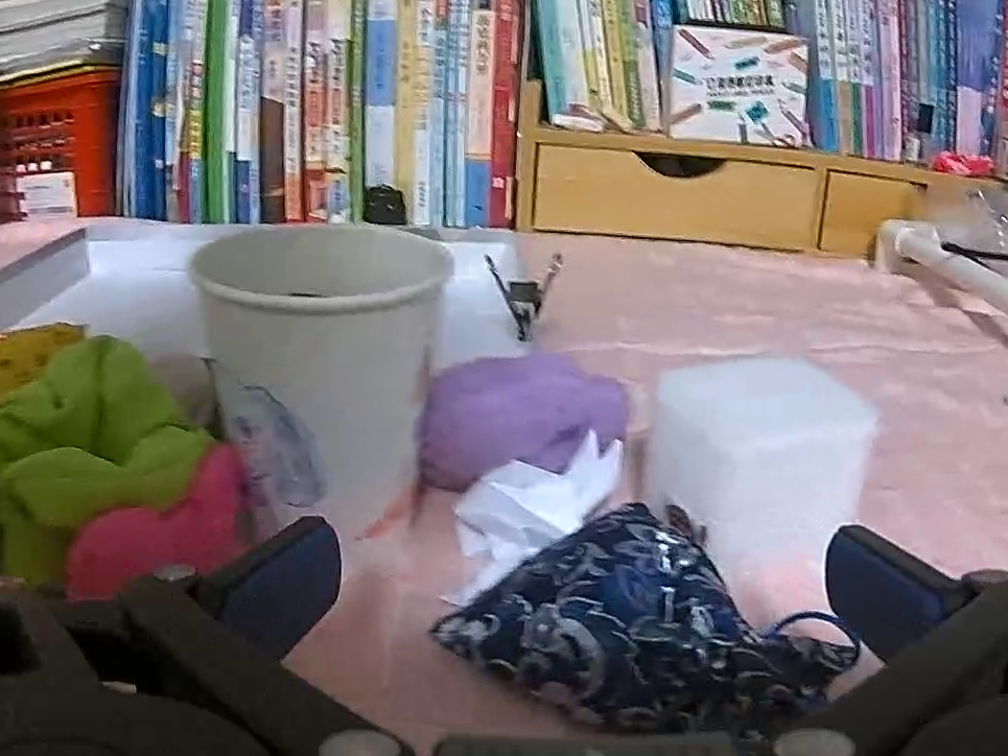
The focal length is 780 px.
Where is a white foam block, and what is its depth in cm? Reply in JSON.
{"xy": [757, 445], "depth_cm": 20.9}
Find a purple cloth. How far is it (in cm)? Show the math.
Pixel: (491, 411)
Edges: (510, 357), (529, 462)
Apparent span = √((529 - 510)² + (462 - 357)²) = 107 px
Real span ≈ 3.3 cm
Depth = focal length · real span / apparent span = 780 · 3.3 / 107 = 24.1 cm
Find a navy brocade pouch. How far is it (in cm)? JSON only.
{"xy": [618, 623], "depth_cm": 16.7}
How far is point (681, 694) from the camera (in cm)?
15.8
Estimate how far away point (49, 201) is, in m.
0.570
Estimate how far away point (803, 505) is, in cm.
22.5
